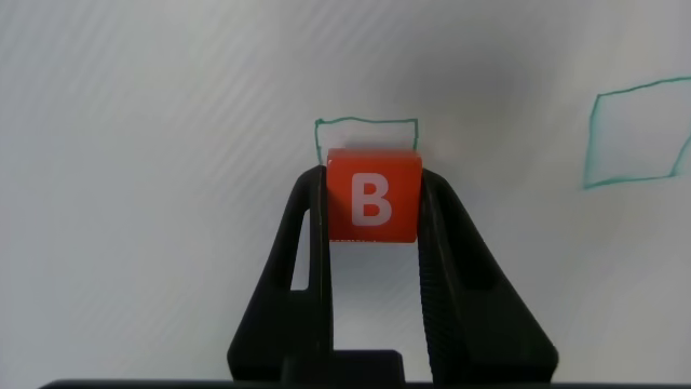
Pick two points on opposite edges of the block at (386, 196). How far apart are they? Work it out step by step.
Actual size ≈ 2.9 cm
Edges: (328, 196), (419, 196)
Size in pixels = 419 − 328 = 91 px
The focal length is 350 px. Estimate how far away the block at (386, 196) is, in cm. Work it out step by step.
Depth = focal length × actual size / size in pixels = 350 × 2.9 / 91 = 11.2 cm
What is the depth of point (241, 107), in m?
0.131
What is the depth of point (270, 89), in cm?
12.8
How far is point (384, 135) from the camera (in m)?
0.136
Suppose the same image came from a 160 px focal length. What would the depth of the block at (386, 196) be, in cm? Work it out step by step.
Depth = focal length × actual size / size in pixels = 160 × 2.9 / 91 = 5.1 cm
